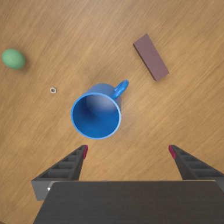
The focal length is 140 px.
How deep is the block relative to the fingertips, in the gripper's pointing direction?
198 mm
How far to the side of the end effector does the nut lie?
Left: 164 mm
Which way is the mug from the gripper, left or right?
Left
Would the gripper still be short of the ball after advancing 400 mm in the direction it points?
No
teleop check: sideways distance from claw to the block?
Right: 57 mm
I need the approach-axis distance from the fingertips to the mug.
215 mm
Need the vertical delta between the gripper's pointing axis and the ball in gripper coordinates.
Up: 68 mm
